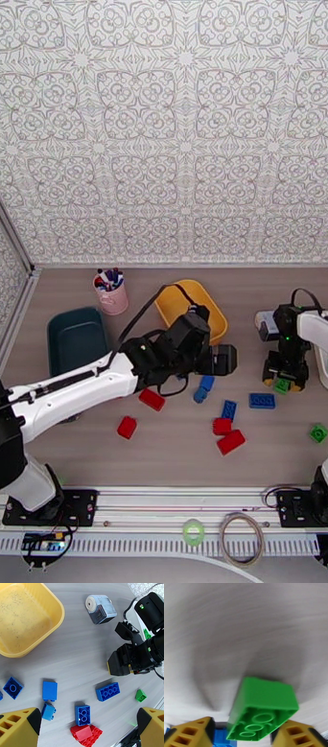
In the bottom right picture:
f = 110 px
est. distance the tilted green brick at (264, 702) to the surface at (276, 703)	0.7 centimeters
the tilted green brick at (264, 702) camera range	5.1 centimeters
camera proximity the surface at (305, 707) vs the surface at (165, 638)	The surface at (165, 638)
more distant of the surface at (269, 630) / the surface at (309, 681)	The surface at (309, 681)
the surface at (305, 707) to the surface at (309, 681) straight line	4.1 centimeters
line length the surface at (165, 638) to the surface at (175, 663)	1.8 centimeters
